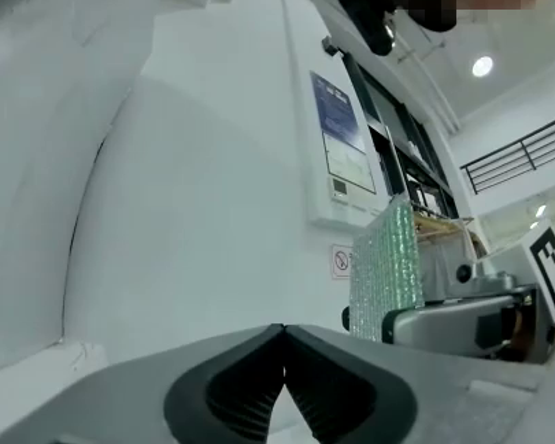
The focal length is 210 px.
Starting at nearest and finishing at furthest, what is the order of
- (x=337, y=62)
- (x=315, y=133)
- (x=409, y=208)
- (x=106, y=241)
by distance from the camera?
(x=409, y=208) < (x=106, y=241) < (x=315, y=133) < (x=337, y=62)

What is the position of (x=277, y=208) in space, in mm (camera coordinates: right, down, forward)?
(0, -37, 580)

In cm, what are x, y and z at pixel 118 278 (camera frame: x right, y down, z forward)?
(-29.3, 10.4, 32.1)

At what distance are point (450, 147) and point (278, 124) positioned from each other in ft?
19.012

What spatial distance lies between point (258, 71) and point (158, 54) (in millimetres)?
395

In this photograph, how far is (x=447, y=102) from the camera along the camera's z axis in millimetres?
3883

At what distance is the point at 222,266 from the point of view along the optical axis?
445mm

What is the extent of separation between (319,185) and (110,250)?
1.951 ft

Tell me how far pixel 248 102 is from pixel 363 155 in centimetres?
58.5

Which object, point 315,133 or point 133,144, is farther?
point 315,133

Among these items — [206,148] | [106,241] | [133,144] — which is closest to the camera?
[106,241]

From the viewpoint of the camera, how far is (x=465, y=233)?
0.854 meters

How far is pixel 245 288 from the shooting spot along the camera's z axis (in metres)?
0.458

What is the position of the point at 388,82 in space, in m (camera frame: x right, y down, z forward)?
(2.124, -2.708, 3.274)

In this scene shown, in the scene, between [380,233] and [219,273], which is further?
[219,273]

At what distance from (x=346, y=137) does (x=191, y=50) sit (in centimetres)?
72.8

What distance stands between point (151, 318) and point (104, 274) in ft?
0.387

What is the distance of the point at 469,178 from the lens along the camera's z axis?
405.4 cm

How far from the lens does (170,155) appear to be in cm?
45.2

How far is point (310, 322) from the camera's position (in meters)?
0.522

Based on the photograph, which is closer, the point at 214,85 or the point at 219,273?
the point at 219,273

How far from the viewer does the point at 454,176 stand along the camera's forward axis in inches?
139.69

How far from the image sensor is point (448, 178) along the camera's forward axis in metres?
3.633
